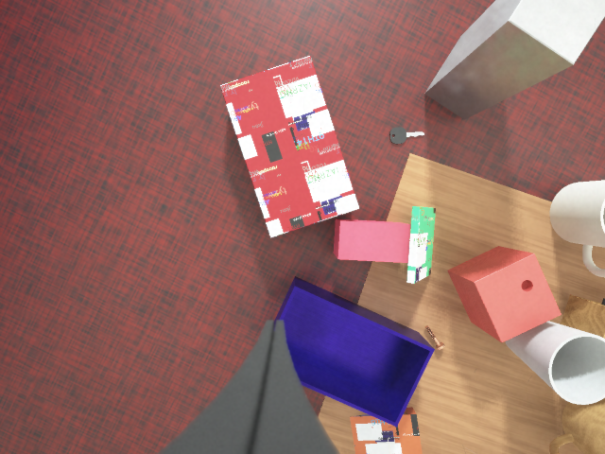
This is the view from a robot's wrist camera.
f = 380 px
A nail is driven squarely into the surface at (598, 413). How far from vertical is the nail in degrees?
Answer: 88°.
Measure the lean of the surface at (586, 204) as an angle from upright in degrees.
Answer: 0°.
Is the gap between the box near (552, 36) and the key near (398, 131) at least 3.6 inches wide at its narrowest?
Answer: No.
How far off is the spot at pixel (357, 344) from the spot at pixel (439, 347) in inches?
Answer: 4.3 inches.
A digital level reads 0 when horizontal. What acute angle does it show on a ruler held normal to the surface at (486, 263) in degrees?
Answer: 0°.
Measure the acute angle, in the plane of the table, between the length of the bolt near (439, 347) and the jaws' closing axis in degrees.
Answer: 55°.
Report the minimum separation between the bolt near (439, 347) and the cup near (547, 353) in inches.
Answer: 3.3 inches.
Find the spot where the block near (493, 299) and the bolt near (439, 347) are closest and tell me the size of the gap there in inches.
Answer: 1.9 inches.
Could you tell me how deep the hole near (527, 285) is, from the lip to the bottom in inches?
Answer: 0.4 inches.
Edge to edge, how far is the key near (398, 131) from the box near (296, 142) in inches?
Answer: 3.0 inches.
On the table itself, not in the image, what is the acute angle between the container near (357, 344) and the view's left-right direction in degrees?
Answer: 25°.
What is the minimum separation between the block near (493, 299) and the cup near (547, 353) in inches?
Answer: 0.5 inches.
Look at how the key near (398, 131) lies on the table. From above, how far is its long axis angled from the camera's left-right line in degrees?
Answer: 3°.
